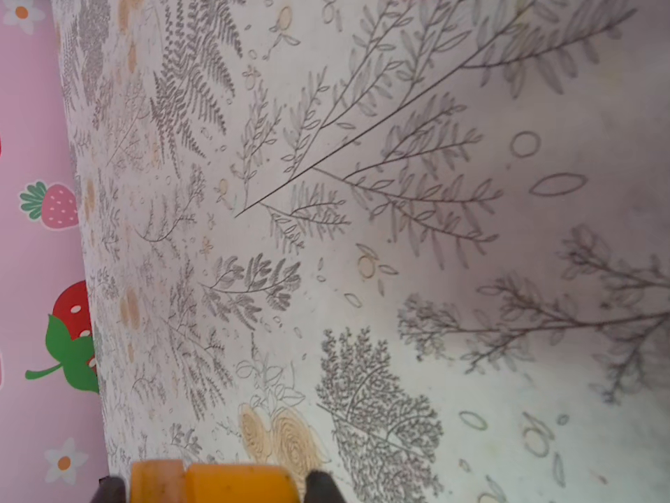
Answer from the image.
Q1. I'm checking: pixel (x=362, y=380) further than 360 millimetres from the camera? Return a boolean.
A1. false

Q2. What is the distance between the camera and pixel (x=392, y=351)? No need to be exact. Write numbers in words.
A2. one hundred sixty-five millimetres

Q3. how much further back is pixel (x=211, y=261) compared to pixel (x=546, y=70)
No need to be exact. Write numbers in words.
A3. one hundred forty-six millimetres

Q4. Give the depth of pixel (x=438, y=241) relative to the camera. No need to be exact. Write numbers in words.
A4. one hundred forty-six millimetres

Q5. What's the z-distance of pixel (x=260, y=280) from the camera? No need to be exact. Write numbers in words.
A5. two hundred twenty-four millimetres

